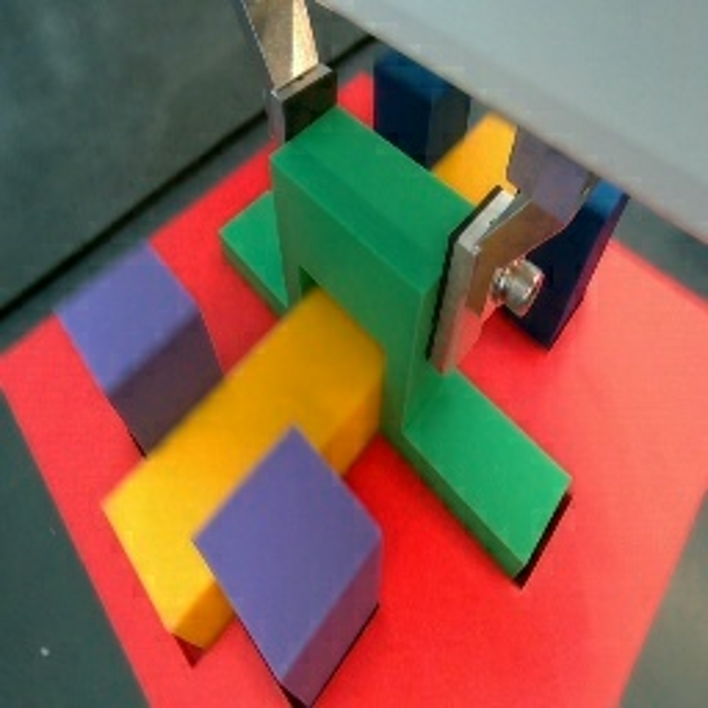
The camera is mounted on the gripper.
Prompt: please estimate depth for the spot at pixel x=524, y=562
(in cm) A rough figure will do. Digits only.
Response: 13

Prompt: How far is the spot at pixel x=98, y=466 beyond the spot at pixel x=518, y=302 as seen from the camera? (in cm) A rough figure will do. Digits only.
Response: 4

Prompt: Camera distance of the spot at pixel x=40, y=45? (in cm) A rough figure will do. Digits only.
Response: 27

